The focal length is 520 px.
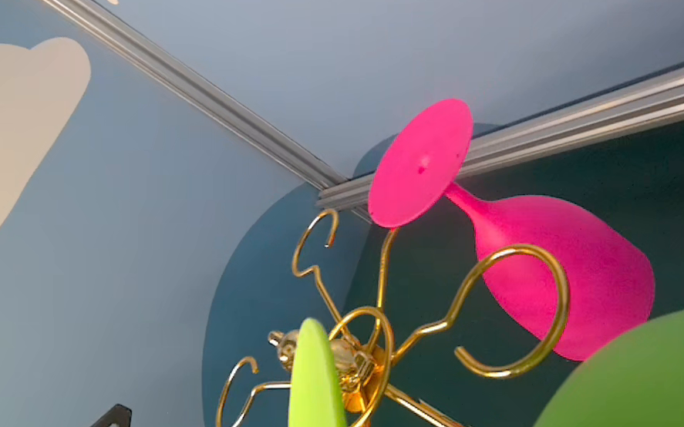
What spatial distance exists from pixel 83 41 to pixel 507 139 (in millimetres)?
623

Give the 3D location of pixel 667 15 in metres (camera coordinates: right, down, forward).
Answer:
(0.280, -0.158, 0.452)

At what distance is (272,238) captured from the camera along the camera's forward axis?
2.963 ft

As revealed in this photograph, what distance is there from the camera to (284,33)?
2.150 feet

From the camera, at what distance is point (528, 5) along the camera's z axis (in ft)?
1.616

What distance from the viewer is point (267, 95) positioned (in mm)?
803

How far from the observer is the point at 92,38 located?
78.7 centimetres

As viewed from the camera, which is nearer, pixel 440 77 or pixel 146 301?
pixel 440 77

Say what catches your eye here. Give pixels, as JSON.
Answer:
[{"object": "pink wine glass", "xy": [604, 274]}]

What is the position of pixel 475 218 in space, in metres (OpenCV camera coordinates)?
(0.078, 0.003, 0.304)

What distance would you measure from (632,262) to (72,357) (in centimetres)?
70.7

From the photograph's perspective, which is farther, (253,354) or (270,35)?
(253,354)

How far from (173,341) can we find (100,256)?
0.528 feet

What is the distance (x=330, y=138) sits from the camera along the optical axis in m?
0.850

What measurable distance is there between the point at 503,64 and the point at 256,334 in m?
0.555

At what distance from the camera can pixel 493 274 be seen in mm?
318

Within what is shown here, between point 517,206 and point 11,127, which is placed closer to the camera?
point 517,206

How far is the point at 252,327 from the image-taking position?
86.5 cm
